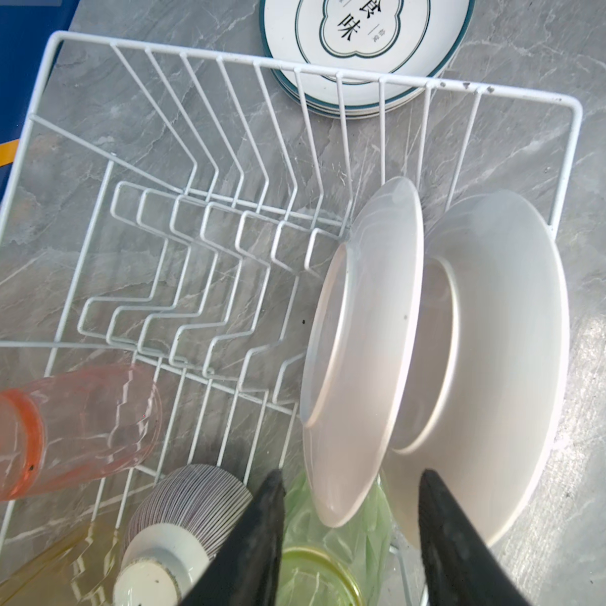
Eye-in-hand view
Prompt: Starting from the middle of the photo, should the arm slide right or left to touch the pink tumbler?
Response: Left

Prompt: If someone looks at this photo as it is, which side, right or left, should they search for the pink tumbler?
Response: Left

